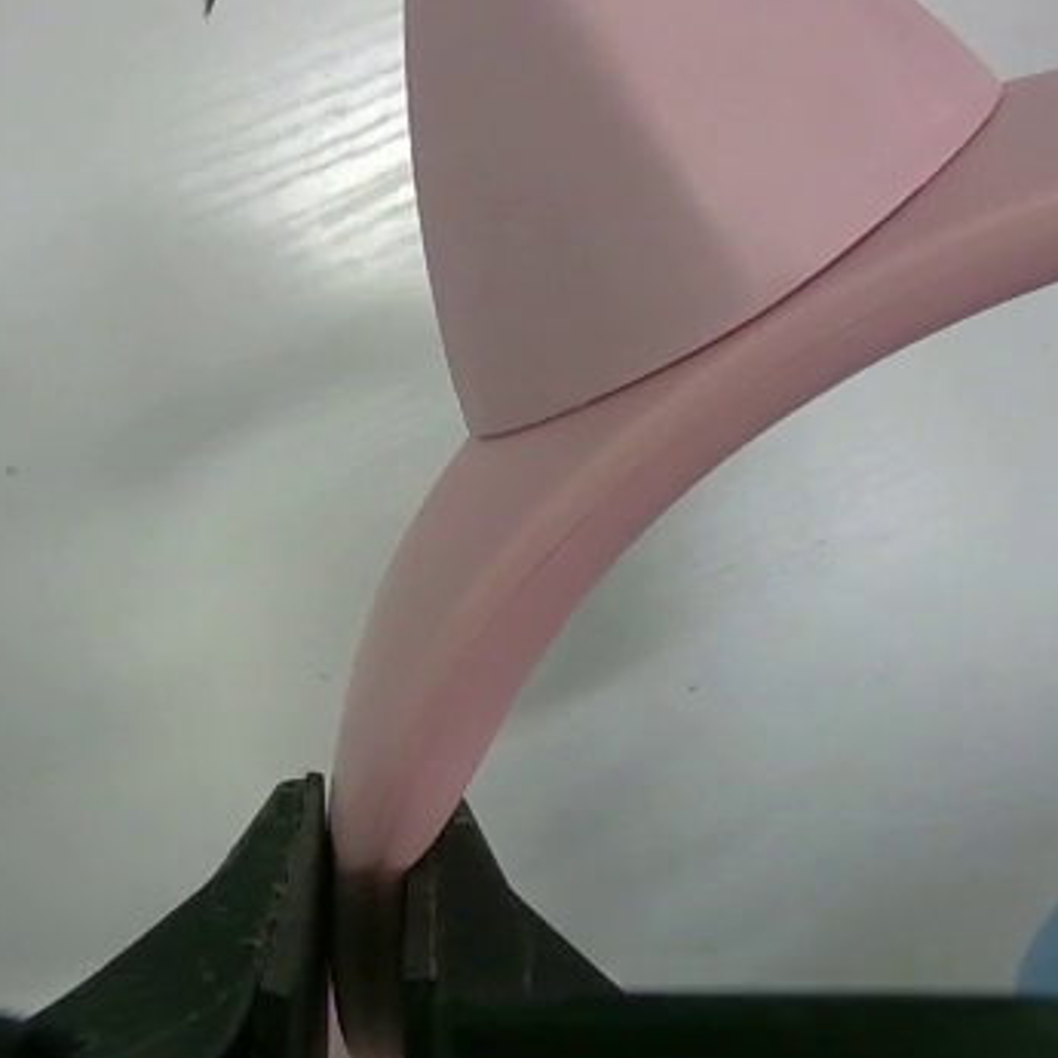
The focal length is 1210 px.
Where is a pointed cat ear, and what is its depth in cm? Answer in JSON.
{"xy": [673, 118], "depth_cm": 8.6}
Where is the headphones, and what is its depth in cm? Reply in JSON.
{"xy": [719, 173], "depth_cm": 8.6}
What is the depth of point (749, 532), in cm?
30.2
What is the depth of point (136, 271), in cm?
25.1
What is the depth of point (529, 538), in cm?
9.7
